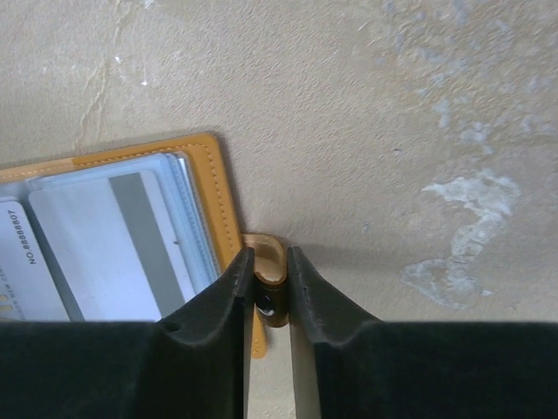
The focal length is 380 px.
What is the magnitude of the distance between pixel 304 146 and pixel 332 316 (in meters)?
0.075

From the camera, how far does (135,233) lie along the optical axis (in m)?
0.149

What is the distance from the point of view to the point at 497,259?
14.9cm

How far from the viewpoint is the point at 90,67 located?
0.136m

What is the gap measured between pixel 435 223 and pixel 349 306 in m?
0.075

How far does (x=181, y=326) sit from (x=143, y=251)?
86 millimetres

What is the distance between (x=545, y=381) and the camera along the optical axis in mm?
31

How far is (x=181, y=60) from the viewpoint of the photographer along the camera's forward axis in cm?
13.3

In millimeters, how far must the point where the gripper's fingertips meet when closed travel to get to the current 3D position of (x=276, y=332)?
45

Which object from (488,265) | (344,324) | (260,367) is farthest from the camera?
(260,367)

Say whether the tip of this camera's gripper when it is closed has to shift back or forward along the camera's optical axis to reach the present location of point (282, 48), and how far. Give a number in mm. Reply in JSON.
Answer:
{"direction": "back", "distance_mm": 21}

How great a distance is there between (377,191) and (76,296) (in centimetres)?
13.4

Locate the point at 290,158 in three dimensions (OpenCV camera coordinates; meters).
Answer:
(0.004, -0.019, 0.142)

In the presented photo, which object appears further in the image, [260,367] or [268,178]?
[260,367]

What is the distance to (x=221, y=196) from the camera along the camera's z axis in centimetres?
14.6

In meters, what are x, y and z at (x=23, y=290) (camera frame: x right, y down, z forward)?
(-0.112, 0.035, 0.163)

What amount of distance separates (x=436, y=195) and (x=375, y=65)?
0.172ft

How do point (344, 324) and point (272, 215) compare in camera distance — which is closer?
point (344, 324)

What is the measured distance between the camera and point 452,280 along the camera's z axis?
15.4cm

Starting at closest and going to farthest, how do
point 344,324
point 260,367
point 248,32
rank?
point 344,324 < point 248,32 < point 260,367

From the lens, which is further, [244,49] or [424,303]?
[424,303]

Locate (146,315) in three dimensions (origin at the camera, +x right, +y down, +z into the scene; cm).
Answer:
(-5.8, 4.6, 16.3)

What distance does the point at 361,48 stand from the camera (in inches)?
4.96

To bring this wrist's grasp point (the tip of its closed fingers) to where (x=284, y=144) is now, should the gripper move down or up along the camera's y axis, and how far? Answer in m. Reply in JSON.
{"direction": "up", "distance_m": 0.042}

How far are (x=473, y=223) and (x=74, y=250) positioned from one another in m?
0.159

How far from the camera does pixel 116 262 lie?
0.506 feet

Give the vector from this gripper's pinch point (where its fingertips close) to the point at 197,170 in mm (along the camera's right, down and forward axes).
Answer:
(-27, -32, -7)
